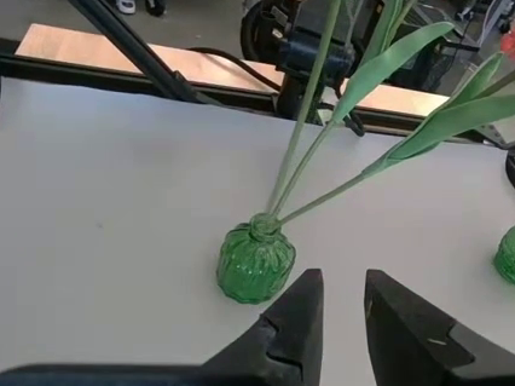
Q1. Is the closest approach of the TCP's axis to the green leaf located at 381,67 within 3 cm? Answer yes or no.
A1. no

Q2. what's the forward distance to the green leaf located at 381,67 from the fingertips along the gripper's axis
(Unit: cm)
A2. 19.8 cm.

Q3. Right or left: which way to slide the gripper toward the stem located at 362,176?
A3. Right.

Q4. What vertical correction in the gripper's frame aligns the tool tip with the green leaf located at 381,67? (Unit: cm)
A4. Up 5.7 cm.

